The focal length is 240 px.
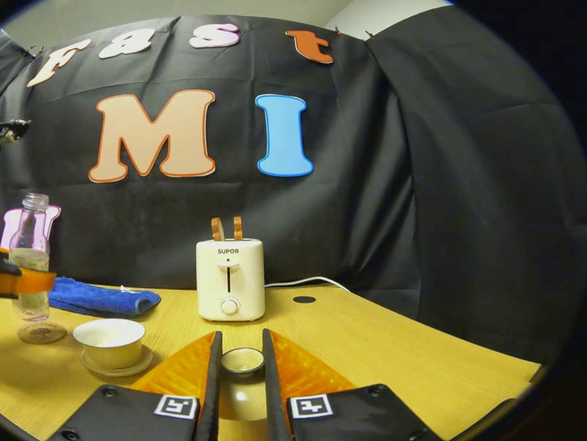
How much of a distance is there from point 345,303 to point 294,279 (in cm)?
21.7

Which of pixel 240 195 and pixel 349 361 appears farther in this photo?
pixel 240 195

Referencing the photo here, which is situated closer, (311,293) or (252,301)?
(252,301)

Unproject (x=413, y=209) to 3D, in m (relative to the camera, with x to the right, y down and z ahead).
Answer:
(0.408, -0.047, 0.727)

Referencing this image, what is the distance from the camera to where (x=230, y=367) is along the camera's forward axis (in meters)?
0.10

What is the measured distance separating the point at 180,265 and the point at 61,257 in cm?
43.4

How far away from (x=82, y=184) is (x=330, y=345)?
80.6 cm

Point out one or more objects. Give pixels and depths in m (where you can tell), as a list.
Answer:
- toaster (230,279): 0.407 m
- round lid (242,360)

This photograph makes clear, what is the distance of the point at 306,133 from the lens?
0.73m

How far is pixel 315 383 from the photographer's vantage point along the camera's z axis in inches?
3.09

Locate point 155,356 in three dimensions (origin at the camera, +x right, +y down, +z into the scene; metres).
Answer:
(-0.181, 0.215, 0.234)

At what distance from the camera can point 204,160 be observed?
639 millimetres

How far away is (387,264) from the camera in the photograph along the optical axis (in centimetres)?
73.9

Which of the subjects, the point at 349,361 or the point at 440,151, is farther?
the point at 440,151

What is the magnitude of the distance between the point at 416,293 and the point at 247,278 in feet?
1.92

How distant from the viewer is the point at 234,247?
1.349 feet

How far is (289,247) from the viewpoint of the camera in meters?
0.69

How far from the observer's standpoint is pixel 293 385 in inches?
3.05
